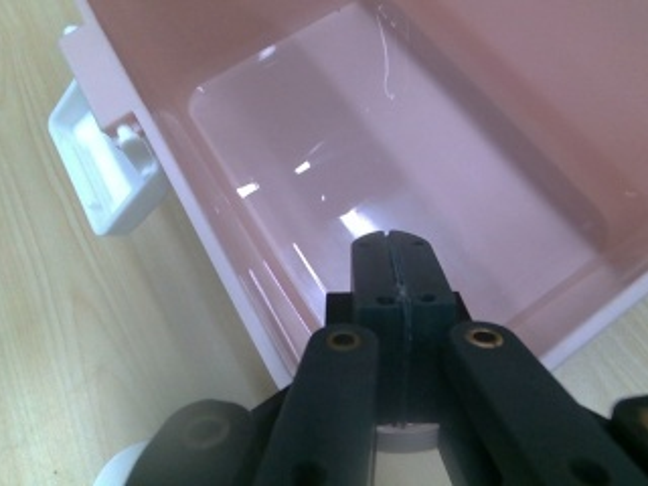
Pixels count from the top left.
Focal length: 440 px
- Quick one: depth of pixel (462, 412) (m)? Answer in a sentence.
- Along the camera's viewing axis, pixel (462, 412) is 0.068m out.
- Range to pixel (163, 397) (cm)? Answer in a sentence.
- The range from the camera to pixel (163, 397) is 20.5cm.
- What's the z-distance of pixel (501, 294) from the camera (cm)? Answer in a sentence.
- Pixel (501, 294) sits 20.0cm from the camera.
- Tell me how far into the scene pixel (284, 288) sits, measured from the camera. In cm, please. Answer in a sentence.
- The z-distance from the camera to pixel (284, 288) is 21.3cm.
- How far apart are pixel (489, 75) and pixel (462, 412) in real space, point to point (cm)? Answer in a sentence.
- The actual distance between pixel (489, 75) and pixel (462, 412) is close to 21.6cm.
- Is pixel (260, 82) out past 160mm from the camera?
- Yes.
